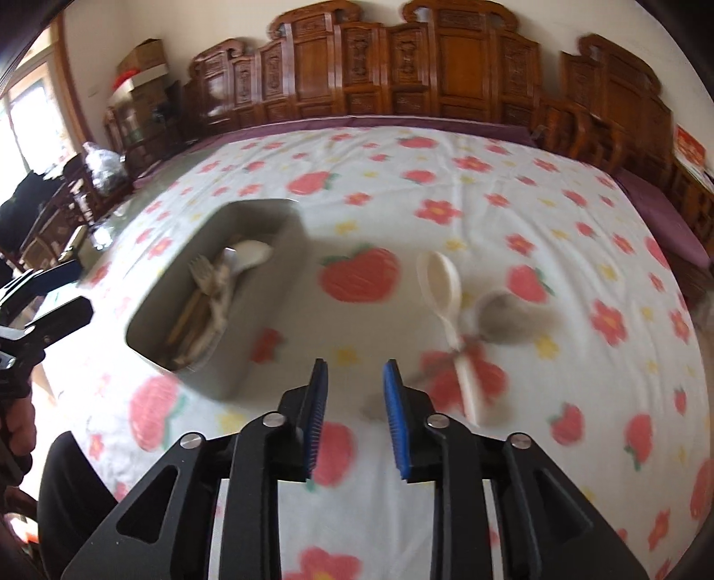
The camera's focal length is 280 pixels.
depth of the white spoon at 446,290
A: 0.412m
B: 0.716m
C: 0.237m
C
Which object, the spot at pixel 346,159 or the spot at pixel 385,354, has more distance to the camera?
A: the spot at pixel 385,354
B: the spot at pixel 346,159
B
Please report the distance between the lens and the spot at pixel 464,403.
A: 0.408m
B: 0.270m
C: 0.178m
D: 0.118m
C
Quick one: depth of the spot at pixel 388,346?
A: 0.639m
B: 0.216m
C: 0.372m
B
What's the camera depth reading for the spot at pixel 283,416?
A: 0.077m
B: 0.019m
C: 0.009m
D: 0.038m
A
Is the spot at pixel 260,374 out past 0.1m from the camera?
A: No
B: Yes
B
The spot at pixel 456,289 — depth?
A: 0.085m
B: 0.234m
C: 0.141m
B
distance the white spoon at 446,290 and the spot at pixel 260,374
A: 0.176m
B: 0.115m
A
